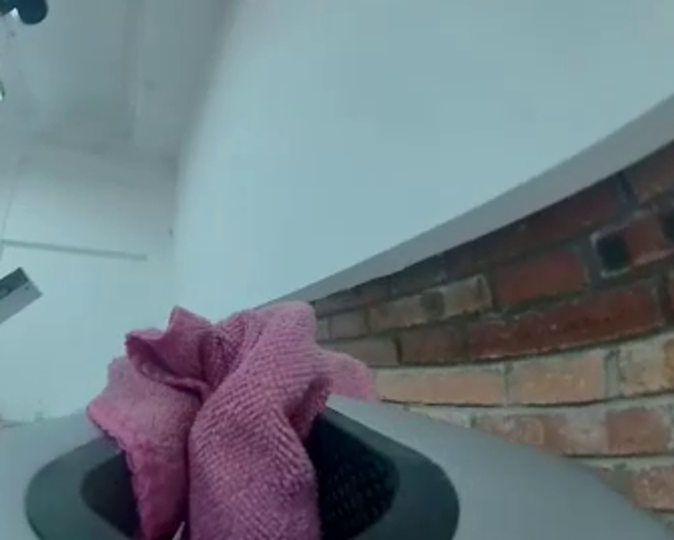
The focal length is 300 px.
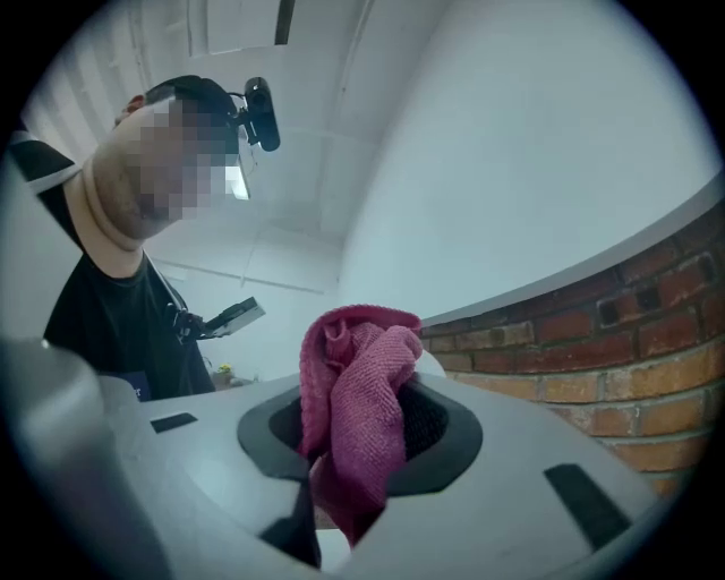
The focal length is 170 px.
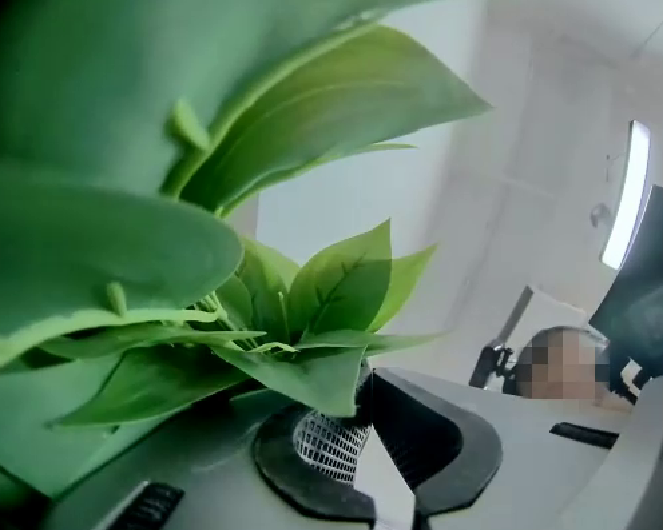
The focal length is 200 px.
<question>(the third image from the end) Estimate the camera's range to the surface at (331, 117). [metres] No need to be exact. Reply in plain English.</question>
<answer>It's about 0.5 metres away.</answer>
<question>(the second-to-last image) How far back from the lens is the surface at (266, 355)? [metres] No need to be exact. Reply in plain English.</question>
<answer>It's about 2.1 metres away.</answer>
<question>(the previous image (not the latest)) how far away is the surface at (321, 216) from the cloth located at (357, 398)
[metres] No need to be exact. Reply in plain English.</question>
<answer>They're about 2.8 metres apart.</answer>
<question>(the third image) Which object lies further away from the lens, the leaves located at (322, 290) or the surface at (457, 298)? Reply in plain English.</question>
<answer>the surface at (457, 298)</answer>
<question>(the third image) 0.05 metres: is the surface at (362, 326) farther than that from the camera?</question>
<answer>yep</answer>
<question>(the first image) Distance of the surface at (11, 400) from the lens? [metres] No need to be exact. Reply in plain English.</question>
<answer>The depth is 1.3 metres.</answer>
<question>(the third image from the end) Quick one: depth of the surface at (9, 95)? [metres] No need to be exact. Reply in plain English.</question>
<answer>That's 1.3 metres.</answer>
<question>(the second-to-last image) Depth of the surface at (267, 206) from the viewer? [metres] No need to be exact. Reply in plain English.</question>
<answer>I'd estimate 2.4 metres.</answer>
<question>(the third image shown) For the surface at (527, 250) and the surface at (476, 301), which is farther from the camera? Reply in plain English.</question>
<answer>the surface at (476, 301)</answer>
